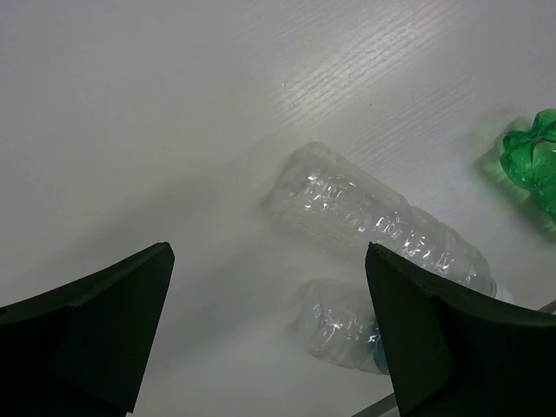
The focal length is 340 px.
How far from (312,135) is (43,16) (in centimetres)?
21.8

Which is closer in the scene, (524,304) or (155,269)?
(155,269)

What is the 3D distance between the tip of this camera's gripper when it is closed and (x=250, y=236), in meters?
0.14

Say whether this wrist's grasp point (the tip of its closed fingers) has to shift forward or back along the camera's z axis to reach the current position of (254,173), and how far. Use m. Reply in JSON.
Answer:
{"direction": "forward", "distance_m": 0.131}

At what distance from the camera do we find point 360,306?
12.16 inches

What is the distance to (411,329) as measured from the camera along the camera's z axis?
0.10 m

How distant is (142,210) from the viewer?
28.0cm

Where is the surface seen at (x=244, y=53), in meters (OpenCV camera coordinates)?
(-0.028, -0.120, 0.262)

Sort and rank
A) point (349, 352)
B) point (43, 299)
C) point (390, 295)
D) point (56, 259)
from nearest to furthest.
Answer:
point (43, 299)
point (390, 295)
point (56, 259)
point (349, 352)

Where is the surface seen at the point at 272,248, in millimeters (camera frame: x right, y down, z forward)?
(-8, 34, 293)

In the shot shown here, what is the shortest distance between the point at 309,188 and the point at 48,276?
0.23m

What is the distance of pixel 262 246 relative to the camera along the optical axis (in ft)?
0.96

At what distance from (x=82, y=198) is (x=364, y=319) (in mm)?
265

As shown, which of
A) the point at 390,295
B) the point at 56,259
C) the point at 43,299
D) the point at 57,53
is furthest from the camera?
the point at 56,259

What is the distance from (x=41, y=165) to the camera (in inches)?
10.54

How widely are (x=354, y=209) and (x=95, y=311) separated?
9.17 inches

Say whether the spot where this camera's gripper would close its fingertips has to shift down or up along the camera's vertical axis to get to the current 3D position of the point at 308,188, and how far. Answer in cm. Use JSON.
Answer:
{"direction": "up", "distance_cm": 3.6}

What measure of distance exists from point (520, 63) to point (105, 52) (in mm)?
333

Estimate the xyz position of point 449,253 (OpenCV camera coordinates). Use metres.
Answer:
(0.152, 0.040, 0.306)

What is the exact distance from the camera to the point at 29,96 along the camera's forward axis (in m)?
0.26

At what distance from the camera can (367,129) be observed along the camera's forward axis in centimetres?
28.0

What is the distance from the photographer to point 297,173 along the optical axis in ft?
0.93

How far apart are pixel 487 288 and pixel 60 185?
0.38 m

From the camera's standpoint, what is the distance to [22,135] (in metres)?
0.26

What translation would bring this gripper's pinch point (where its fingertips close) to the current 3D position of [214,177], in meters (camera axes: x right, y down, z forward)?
(-0.048, -0.044, 0.129)

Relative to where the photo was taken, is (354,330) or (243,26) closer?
(243,26)

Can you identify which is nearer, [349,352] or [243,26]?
[243,26]
